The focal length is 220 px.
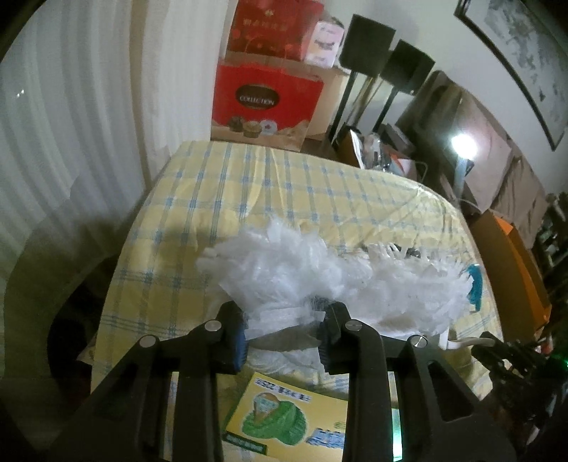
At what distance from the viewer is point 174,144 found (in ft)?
1.055

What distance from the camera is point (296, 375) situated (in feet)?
0.499

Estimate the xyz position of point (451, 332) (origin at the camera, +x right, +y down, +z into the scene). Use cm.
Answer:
(22.6, 13.8, 20.2)

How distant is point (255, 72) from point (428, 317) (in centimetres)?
56.8

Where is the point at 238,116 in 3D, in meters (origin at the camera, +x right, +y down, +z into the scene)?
(-0.119, -0.304, 0.531)

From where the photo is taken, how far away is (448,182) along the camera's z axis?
0.585 meters

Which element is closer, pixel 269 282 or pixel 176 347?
pixel 176 347

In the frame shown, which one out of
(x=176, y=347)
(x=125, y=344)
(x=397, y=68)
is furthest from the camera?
(x=397, y=68)

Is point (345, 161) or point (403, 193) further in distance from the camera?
point (345, 161)

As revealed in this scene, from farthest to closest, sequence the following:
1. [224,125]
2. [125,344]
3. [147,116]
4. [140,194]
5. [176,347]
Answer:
[224,125]
[140,194]
[147,116]
[125,344]
[176,347]

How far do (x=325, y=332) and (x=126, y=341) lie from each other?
16.7 centimetres

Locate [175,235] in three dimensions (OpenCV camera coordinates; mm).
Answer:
(-107, 7, 201)

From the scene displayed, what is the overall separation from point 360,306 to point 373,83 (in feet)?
3.460

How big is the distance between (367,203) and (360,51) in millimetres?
609

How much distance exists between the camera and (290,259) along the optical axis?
4.32 inches

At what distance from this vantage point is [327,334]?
79mm

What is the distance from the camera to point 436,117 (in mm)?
754

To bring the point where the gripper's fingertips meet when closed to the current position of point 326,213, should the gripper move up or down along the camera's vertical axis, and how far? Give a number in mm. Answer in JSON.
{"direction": "up", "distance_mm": 53}

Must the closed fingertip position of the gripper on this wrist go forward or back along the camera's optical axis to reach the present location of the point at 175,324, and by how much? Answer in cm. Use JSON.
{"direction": "forward", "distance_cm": 2.4}

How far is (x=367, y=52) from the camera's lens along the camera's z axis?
0.514 meters

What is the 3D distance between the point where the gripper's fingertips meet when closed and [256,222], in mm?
115

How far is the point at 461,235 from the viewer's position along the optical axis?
0.328 metres

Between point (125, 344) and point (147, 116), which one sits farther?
point (147, 116)

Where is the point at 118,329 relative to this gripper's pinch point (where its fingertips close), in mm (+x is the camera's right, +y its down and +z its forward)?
(-142, 53, 4)

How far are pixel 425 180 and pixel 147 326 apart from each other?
91.4cm

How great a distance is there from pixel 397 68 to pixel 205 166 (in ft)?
2.867

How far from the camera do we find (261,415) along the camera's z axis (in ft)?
0.320
